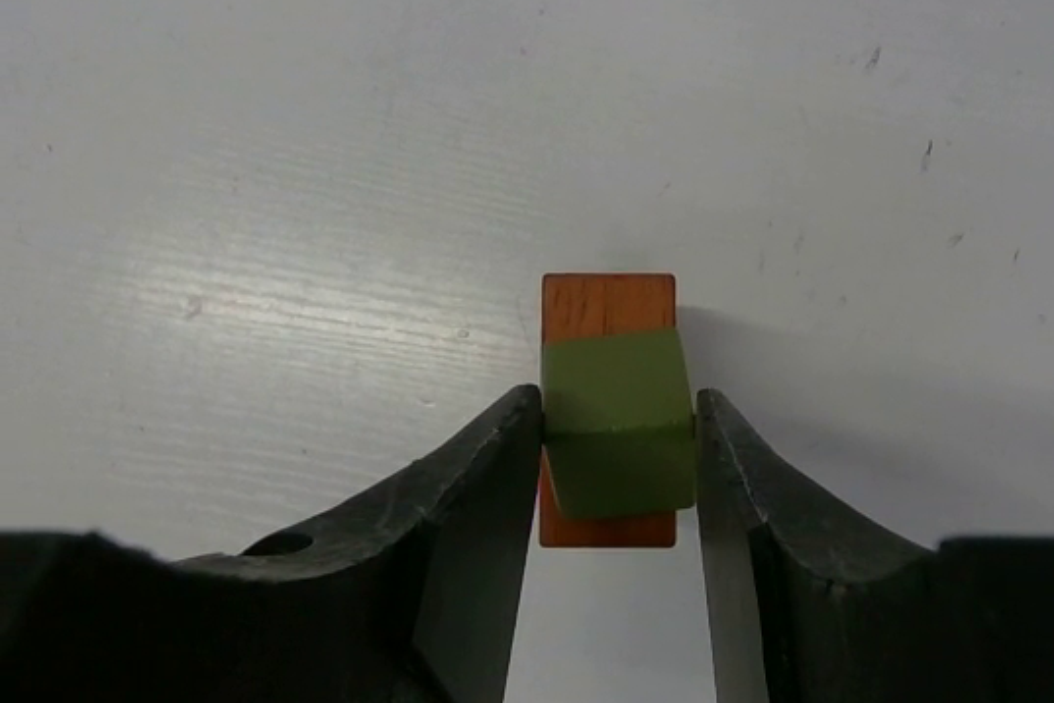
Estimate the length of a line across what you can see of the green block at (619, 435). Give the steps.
Actual size ≈ 3.8 cm
Endpoints: (609, 337), (628, 515)
Apparent size = √((628 - 609)² + (515 - 337)²) = 179 px
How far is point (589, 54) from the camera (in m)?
0.252
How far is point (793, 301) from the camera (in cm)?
24.5
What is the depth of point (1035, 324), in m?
0.245
